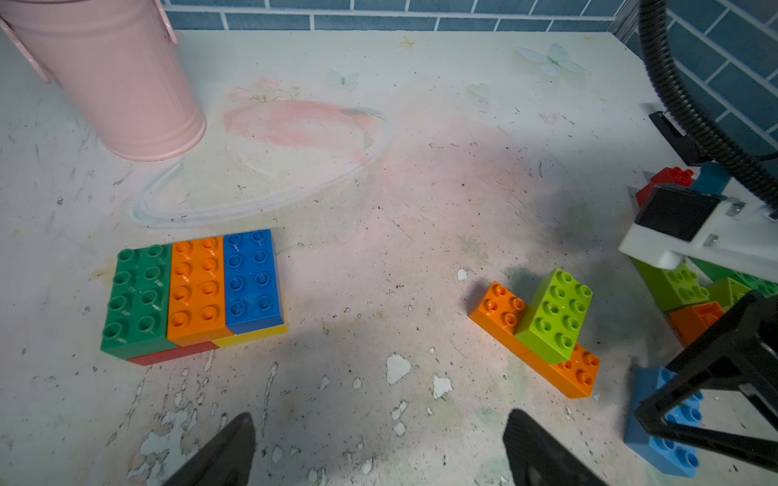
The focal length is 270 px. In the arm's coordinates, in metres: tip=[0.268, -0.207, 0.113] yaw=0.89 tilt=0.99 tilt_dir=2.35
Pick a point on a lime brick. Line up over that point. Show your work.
Lime brick: pixel (676, 289)
Going straight down, the gripper lands at: (354, 419)
Error right in the image ≈ 0.289 m
Error up in the image ≈ 0.095 m
Image right, in the arm's axes = (cos(yaw), sin(yaw)) = (cos(0.89), sin(0.89)) = (0.629, 0.777)
Image up, in the arm's axes = (-sin(yaw), cos(yaw)) = (-0.777, 0.629)
Move = error right * image right + error up * image up = 0.289 * (0.629, 0.777) + 0.095 * (-0.777, 0.629) = (0.108, 0.284) m
Target = tip + move = (0.268, -0.207) + (0.108, 0.284) = (0.376, 0.077) m
Distance to move = sqrt(0.108^2 + 0.284^2) = 0.304 m
Lined up already (within 0.02 m)? 0.304 >= 0.02, so no
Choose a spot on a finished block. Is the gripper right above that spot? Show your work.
Finished block: pixel (549, 328)
Going straight down, the gripper lands at: (354, 419)
Error right in the image ≈ 0.131 m
Error up in the image ≈ 0.051 m
Image right, in the arm's axes = (cos(yaw), sin(yaw)) = (cos(0.89), sin(0.89)) = (0.629, 0.777)
Image up, in the arm's axes = (-sin(yaw), cos(yaw)) = (-0.777, 0.629)
Move = error right * image right + error up * image up = 0.131 * (0.629, 0.777) + 0.051 * (-0.777, 0.629) = (0.043, 0.134) m
Target = tip + move = (0.268, -0.207) + (0.043, 0.134) = (0.311, -0.073) m
Distance to move = sqrt(0.043^2 + 0.134^2) = 0.141 m
Lined up (within 0.02 m)? 0.141 >= 0.02, so no
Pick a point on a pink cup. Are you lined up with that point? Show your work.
Pink cup: pixel (95, 44)
Going straight down, the gripper lands at: (354, 419)
Error right in the image ≈ -0.193 m
Error up in the image ≈ 0.212 m
Image right, in the arm's axes = (cos(yaw), sin(yaw)) = (cos(0.89), sin(0.89)) = (0.629, 0.777)
Image up, in the arm's axes = (-sin(yaw), cos(yaw)) = (-0.777, 0.629)
Move = error right * image right + error up * image up = -0.193 * (0.629, 0.777) + 0.212 * (-0.777, 0.629) = (-0.286, -0.017) m
Target = tip + move = (0.268, -0.207) + (-0.286, -0.017) = (-0.018, -0.224) m
Distance to move = sqrt((-0.286)^2 + (-0.017)^2) = 0.287 m
Lined up (within 0.02 m)? 0.287 >= 0.02, so no
